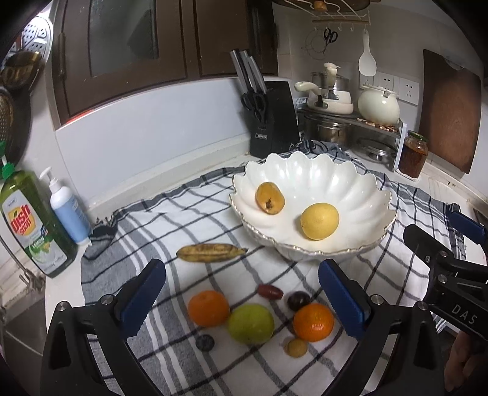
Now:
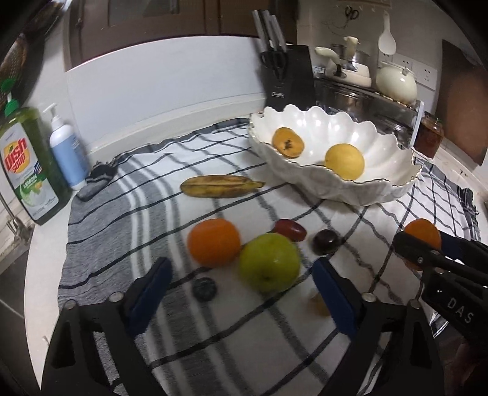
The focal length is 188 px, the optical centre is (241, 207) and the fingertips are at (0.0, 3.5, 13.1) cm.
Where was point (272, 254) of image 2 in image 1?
[251, 321]
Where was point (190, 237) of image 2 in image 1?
[189, 305]
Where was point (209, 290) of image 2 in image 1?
[209, 344]
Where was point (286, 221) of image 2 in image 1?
[265, 286]
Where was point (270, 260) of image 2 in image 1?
[249, 326]
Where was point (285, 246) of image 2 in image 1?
[261, 314]
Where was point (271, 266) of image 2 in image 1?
[250, 330]
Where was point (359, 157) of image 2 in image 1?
[333, 216]
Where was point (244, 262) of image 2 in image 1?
[231, 326]
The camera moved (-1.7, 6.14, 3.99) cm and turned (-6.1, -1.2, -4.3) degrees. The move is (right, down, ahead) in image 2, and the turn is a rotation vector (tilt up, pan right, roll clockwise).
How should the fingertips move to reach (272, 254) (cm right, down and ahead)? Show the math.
Same point in image 1: (251, 321)
Lens distortion: too large to triangulate
Depth by eye ≈ 12.7 cm
Right of the camera ≈ 2.2 cm
Down from the camera ≈ 3.3 cm
From the fingertips = (right, down, depth) - fingertips = (2.2, 3.3, 12.7) - (0.0, 3.5, 13.1) = (2.2, -0.2, -0.4) cm
Would the fingertips close on that exact spot? maybe
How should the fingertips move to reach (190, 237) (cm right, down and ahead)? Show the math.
Same point in image 1: (189, 305)
Lens distortion: too large to triangulate
Depth by eye ≈ 15.2 cm
Right of the camera ≈ -4.3 cm
Down from the camera ≈ 2.5 cm
From the fingertips = (right, down, depth) - fingertips = (-4.3, 2.5, 15.2) - (0.0, 3.5, 13.1) = (-4.3, -1.0, 2.1) cm
Would the fingertips close on that exact spot? no
